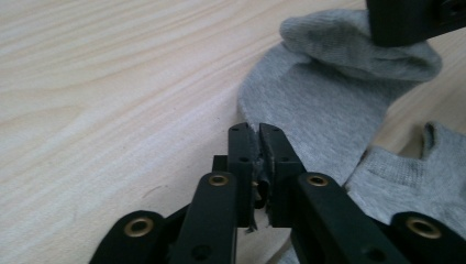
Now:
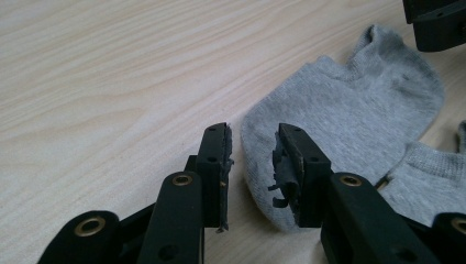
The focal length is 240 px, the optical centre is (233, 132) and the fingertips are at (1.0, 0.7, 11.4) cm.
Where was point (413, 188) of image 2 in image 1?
[371, 200]
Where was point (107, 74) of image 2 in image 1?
[44, 64]
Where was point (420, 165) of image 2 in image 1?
[380, 172]
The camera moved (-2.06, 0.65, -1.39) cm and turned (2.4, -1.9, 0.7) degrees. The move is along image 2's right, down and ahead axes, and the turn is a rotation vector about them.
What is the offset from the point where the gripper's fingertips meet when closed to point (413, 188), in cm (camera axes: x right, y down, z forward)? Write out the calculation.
In image 1: (371, 200)
Lens distortion: small
Without the rotation = (371, 200) rotated by (-2.4, 1.9, -0.7) degrees = (385, 211)
Parallax in x = 385 - 413 = -28 px
Pixels from centre = 385 - 233 = 152 px
Depth = (focal length · move right - pixels from centre · move ahead) / parallax = (240 · (-2.06) - 152 · (-1.39)) / (-28) = (-494.4 - (-211.28)) / (-28) = -283.12 / (-28) = 10.1 cm
Right of the camera = (x - centre x) · depth / focal length = (413 - 233) · 10.1 / 240 = 7.6 cm
Down from the camera = (y - centre y) · depth / focal length = (188 - 132) · 10.1 / 240 = 2.4 cm
From the fingertips = (right, down, depth) - fingertips = (7.6, 2.4, 10.1) - (1.0, 0.7, 11.4) = (6.6, 1.7, -1.3) cm
If I closed now, would that point be between the fingertips? no
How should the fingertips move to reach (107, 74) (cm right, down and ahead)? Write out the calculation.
In image 1: (44, 64)
Lens distortion: small
Without the rotation = (44, 64) rotated by (-2.4, 1.9, -0.7) degrees = (58, 78)
Parallax in x = 58 - 107 = -49 px
Pixels from centre = 58 - 233 = -175 px
Depth = (focal length · move right - pixels from centre · move ahead) / parallax = (240 · (-2.06) - (-175) · (-1.39)) / (-49) = (-494.4 - 243.25) / (-49) = -737.65 / (-49) = 15.1 cm
Right of the camera = (x - centre x) · depth / focal length = (107 - 233) · 15.1 / 240 = -7.9 cm
Down from the camera = (y - centre y) · depth / focal length = (74 - 132) · 15.1 / 240 = -3.6 cm
From the fingertips = (right, down, depth) - fingertips = (-7.9, -3.6, 15.1) - (1.0, 0.7, 11.4) = (-8.9, -4.3, 3.7) cm
If I closed now, would that point be between the fingertips? no
